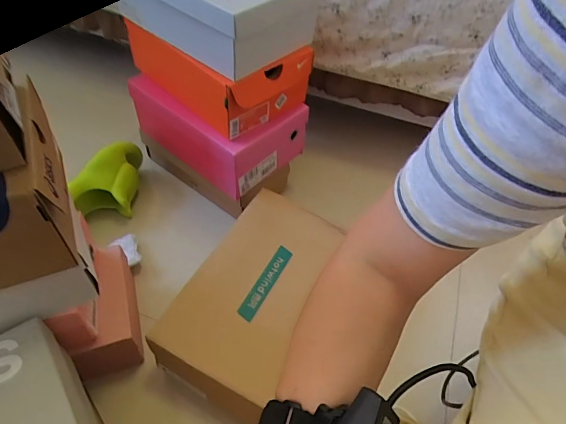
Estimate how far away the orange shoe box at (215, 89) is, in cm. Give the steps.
Endpoints: (128, 37), (313, 65)
Physical span ≈ 33.4 cm
Span in the image = sqrt((313 - 128)^2 + (65 - 37)^2) = 187 px
Focal length ≈ 400 px
Depth = focal length * physical span / span in the image = 400 * 33.4 / 187 = 71.4 cm
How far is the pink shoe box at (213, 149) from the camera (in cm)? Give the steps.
Endpoints: (128, 89), (307, 121)
Physical span ≈ 36.0 cm
Span in the image = sqrt((307 - 128)^2 + (121 - 89)^2) = 182 px
Depth = focal length * physical span / span in the image = 400 * 36.0 / 182 = 79.1 cm
